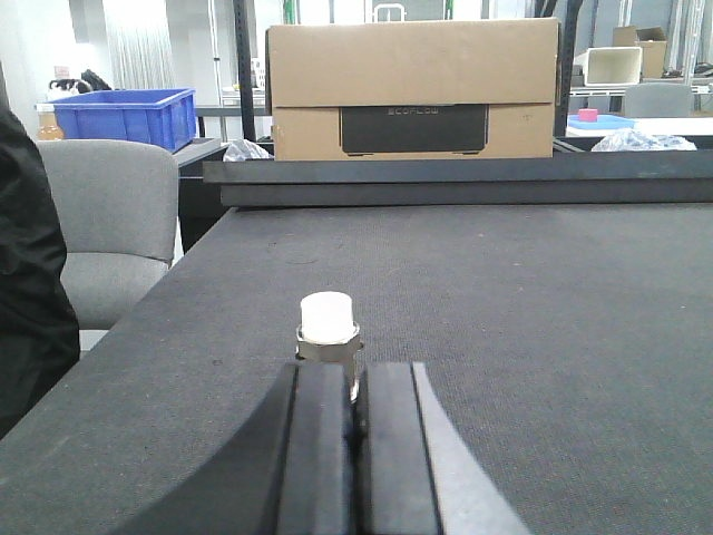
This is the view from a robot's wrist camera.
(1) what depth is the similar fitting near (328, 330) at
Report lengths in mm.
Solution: Roughly 330 millimeters.
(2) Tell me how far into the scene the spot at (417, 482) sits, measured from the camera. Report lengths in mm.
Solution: The camera is 74 millimeters from the spot at (417, 482).
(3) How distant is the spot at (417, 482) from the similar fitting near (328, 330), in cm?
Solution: Somewhere around 25.8 centimeters.
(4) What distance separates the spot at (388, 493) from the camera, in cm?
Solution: Close to 7.2 centimeters.
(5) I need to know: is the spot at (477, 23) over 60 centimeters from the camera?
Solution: Yes.
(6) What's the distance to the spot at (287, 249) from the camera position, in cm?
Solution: Around 71.3 centimeters.
